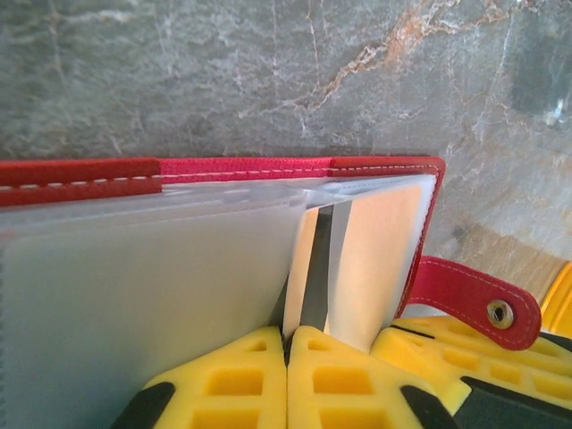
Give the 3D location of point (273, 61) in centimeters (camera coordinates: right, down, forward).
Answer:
(-0.2, -3.0, 6.9)

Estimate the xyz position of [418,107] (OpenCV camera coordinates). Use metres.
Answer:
(0.041, -0.033, 0.106)

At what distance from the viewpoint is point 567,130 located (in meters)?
0.215

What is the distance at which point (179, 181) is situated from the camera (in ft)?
0.210

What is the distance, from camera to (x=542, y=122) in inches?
7.17

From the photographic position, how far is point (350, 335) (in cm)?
11.3

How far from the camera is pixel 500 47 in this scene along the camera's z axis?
0.407ft

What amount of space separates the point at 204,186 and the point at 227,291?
0.023m

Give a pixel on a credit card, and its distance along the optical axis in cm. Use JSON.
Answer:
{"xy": [315, 269], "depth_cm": 8.9}

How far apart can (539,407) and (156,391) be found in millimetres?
96

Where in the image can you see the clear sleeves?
(152, 285)

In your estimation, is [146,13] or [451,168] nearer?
[146,13]

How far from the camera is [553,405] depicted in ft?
0.307

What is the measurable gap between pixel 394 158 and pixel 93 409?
0.095 meters

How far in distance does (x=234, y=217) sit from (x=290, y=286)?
0.026 meters

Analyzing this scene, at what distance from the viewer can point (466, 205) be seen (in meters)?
0.157

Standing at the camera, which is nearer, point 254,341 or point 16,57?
point 16,57

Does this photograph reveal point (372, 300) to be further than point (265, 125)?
Yes

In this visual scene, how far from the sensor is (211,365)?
0.070 meters
